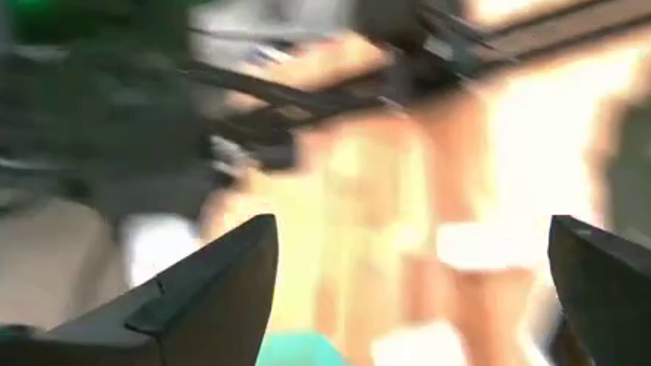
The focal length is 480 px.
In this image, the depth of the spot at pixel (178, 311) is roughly 7 cm.
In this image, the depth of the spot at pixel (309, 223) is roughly 61 cm.
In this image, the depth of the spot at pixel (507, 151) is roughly 51 cm.
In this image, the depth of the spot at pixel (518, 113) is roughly 53 cm.
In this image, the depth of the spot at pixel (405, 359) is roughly 43 cm.
